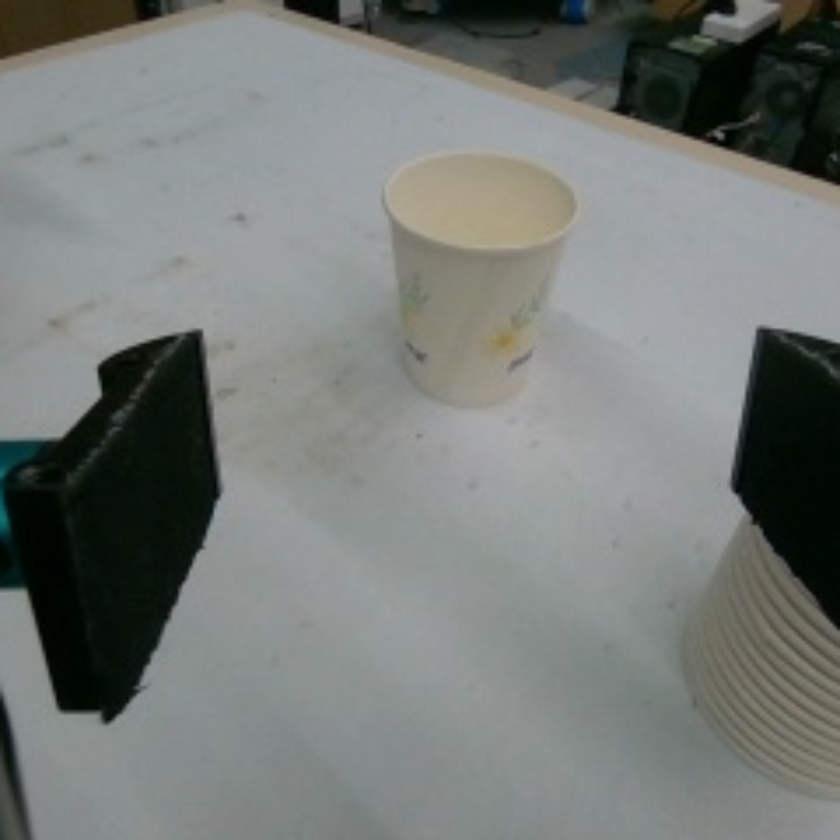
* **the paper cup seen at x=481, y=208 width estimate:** 0.057 m
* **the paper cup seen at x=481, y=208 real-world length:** 0.099 m
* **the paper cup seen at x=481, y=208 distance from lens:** 0.306 m
